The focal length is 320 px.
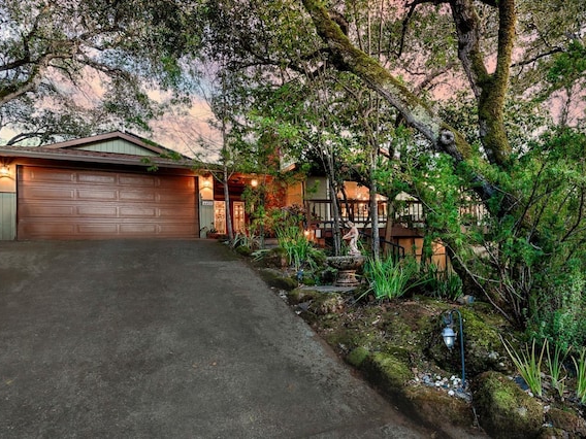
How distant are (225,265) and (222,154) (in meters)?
3.08

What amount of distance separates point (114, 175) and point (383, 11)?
8.57m

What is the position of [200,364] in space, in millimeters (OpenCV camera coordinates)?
(-907, 1416, 3094)

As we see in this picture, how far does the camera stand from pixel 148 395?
8.57 feet

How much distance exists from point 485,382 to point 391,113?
7.04 meters

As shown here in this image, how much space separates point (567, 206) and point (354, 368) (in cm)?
238

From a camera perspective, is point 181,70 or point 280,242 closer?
point 280,242

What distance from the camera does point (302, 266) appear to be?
252 inches

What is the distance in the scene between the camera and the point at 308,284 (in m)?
5.48

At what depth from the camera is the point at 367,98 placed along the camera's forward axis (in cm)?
629

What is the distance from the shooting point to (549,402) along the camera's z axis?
7.63 feet

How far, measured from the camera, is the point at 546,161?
263 centimetres

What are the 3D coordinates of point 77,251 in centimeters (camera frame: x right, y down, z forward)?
(-473, 71, 686)

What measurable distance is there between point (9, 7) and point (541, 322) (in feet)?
40.8

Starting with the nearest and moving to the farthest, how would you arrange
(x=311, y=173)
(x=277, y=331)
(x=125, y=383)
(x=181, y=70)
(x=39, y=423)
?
1. (x=39, y=423)
2. (x=125, y=383)
3. (x=277, y=331)
4. (x=181, y=70)
5. (x=311, y=173)

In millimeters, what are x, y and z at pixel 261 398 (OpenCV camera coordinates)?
(-266, 1486, 2647)

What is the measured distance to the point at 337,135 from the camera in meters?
5.49

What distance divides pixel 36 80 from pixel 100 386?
34.1ft

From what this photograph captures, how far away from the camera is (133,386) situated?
2711 millimetres

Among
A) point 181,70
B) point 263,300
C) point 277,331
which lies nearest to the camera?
point 277,331

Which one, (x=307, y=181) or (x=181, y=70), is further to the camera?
(x=307, y=181)

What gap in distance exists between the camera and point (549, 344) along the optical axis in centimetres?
273

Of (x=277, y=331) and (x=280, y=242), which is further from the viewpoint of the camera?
(x=280, y=242)
